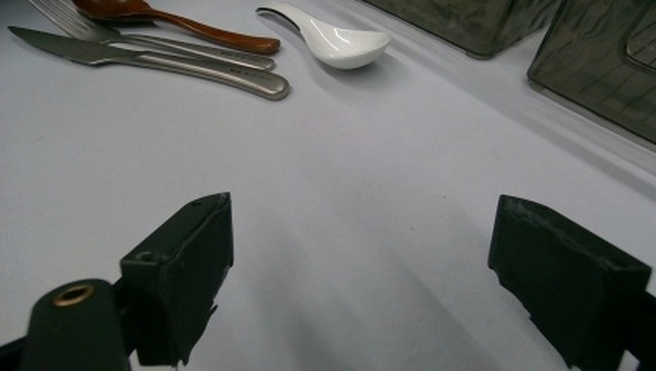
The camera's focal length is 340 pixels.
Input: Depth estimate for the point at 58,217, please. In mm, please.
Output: approximately 149 mm
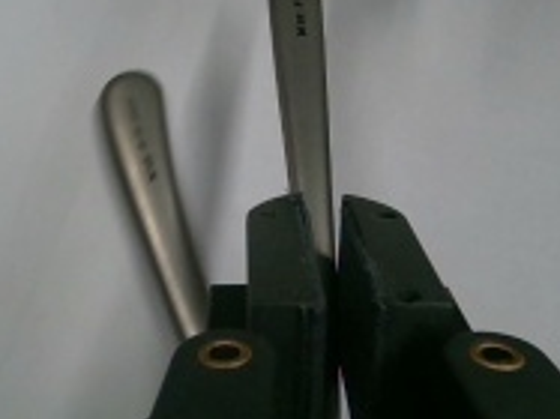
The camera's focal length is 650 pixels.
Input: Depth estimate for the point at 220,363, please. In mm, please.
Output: approximately 68 mm
